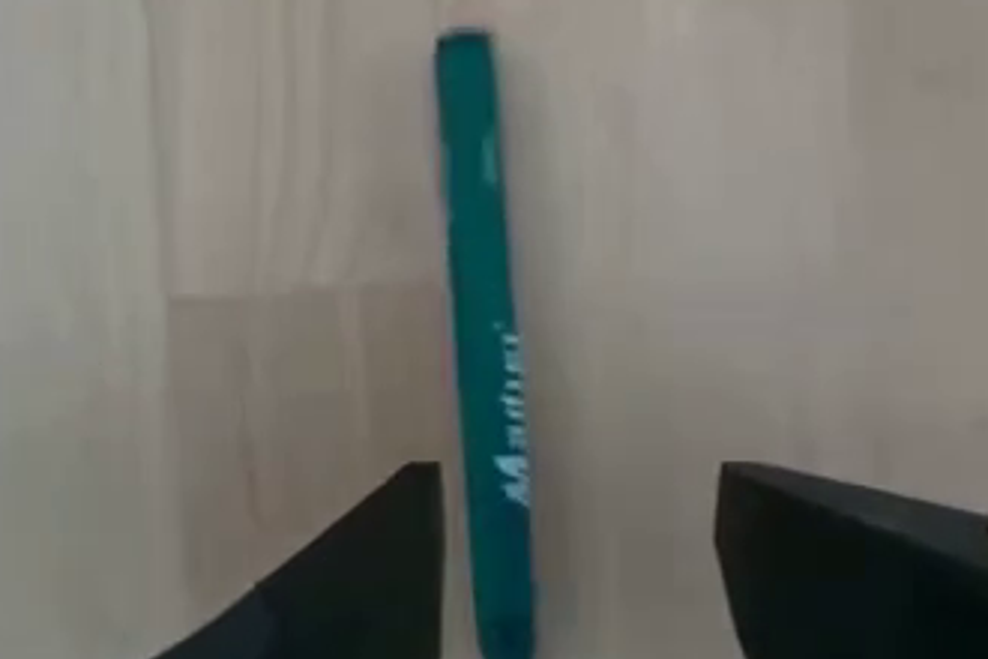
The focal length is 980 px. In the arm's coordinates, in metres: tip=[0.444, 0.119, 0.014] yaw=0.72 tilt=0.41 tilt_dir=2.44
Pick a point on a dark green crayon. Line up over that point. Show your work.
Dark green crayon: pixel (489, 369)
Going straight down, the gripper lands at: (564, 497)
Gap right in the picture ≈ -0.010 m
Gap up in the picture ≈ 0.017 m
Picture right, in the arm's axes = (cos(yaw), sin(yaw)) = (cos(0.72), sin(0.72)) = (0.752, 0.659)
Picture up, in the arm's axes = (-sin(yaw), cos(yaw)) = (-0.659, 0.752)
Move = gap right · picture right + gap up · picture up = -0.010 · (0.752, 0.659) + 0.017 · (-0.659, 0.752) = (-0.019, 0.006) m
Target = tip + move = (0.444, 0.119) + (-0.019, 0.006) = (0.425, 0.125) m
Length of the move = √((-0.019)² + 0.006²) = 0.01992 m
Lined up before the move (within 0.02 m)? 0.01992 < 0.02, so yes
